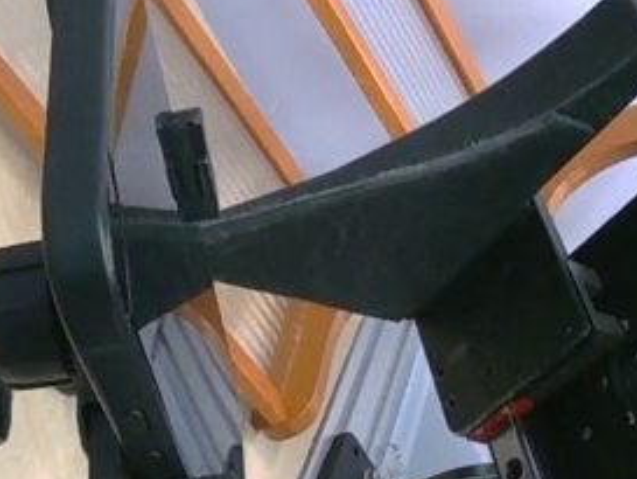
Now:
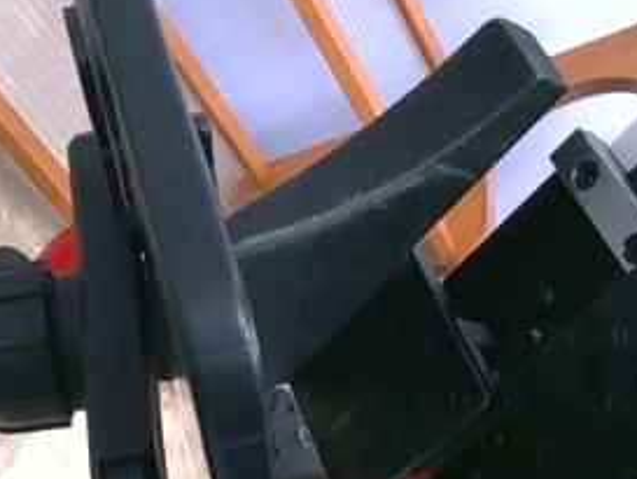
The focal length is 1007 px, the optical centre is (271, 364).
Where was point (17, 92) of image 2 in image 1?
hidden
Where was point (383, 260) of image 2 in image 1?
moved
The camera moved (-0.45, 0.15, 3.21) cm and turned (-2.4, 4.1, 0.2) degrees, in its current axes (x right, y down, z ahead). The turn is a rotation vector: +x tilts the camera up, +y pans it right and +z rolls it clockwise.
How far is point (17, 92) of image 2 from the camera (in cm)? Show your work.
Match in image 1: hidden, so can't triangulate
Depth by eye ≈ 47.7 cm
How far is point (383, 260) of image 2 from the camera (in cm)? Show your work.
Match in image 1: it moved, so can't triangulate
Depth by eye ≈ 21.2 cm
